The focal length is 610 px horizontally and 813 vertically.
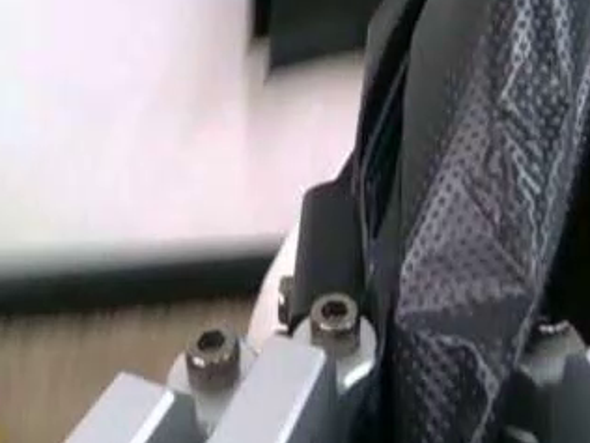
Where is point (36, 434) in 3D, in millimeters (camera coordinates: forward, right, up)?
(460, -185, -114)

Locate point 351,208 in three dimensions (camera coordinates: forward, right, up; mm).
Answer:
(118, 11, 2)

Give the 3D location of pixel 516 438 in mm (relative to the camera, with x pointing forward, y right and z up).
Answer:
(92, 34, -25)

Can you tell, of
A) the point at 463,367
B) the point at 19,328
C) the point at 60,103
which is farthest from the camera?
the point at 19,328

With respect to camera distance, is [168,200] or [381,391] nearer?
[381,391]

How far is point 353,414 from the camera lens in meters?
0.092

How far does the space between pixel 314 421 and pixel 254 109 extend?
403mm

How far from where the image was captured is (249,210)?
1.708ft

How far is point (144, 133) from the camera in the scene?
1.502 ft

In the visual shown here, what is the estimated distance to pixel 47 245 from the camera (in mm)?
480

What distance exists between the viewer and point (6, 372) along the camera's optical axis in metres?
0.483

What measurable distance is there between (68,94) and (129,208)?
87 millimetres

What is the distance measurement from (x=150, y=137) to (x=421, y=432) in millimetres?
402

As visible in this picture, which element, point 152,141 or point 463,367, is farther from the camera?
point 152,141

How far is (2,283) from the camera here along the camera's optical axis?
0.483 meters

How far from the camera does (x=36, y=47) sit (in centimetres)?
40.4

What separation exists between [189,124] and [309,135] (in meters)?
0.098

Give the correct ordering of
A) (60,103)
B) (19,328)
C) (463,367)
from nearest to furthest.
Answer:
(463,367)
(60,103)
(19,328)

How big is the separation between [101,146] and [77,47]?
6.2 centimetres

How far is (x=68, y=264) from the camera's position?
1.618ft

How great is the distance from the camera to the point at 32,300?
1.627ft

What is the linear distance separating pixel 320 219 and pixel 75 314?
0.439 metres
